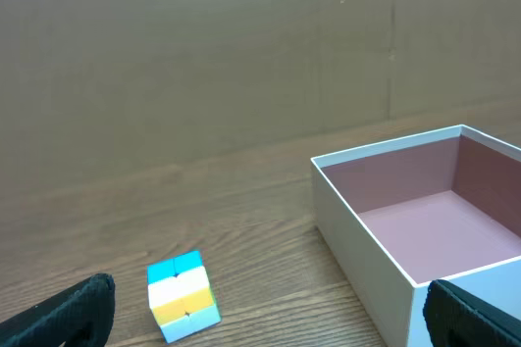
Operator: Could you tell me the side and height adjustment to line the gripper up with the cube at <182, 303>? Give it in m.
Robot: Slide 0.073 m to the left and 0.135 m down.
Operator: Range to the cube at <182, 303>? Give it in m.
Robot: 0.260 m, roughly.
